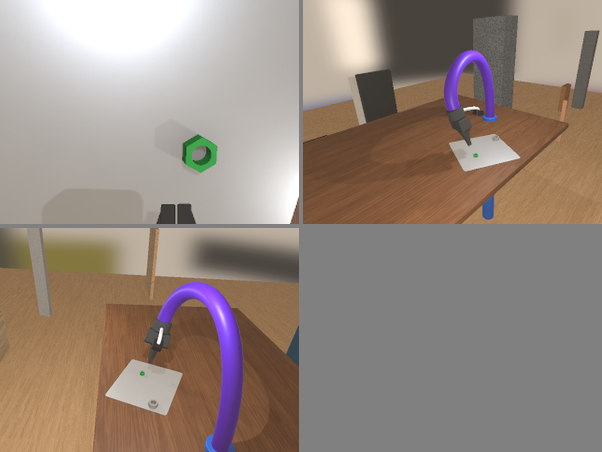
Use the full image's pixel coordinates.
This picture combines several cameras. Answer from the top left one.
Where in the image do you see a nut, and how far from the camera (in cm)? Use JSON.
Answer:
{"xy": [208, 157], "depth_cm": 17.9}

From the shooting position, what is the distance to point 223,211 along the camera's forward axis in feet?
0.626

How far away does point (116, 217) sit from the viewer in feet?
0.598

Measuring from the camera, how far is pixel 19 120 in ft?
0.556

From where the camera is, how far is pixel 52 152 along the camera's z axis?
0.173 m

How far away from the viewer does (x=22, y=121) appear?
17.0 cm

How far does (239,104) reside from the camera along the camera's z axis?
0.600 feet
